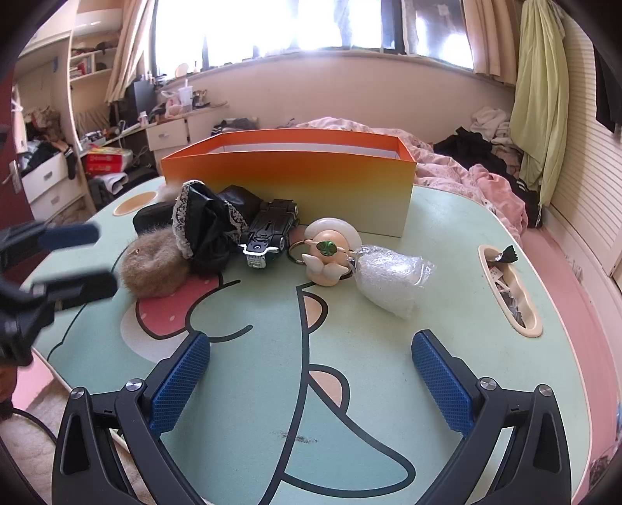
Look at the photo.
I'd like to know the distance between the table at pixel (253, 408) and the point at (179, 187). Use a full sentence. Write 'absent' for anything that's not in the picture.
The point at (179, 187) lies at a distance from the table at pixel (253, 408) of about 19.2 cm.
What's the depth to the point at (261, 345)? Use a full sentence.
Looking through the camera, the point at (261, 345) is about 11.8 cm away.
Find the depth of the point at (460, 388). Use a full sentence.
The range from the camera to the point at (460, 388) is 6.1 cm.
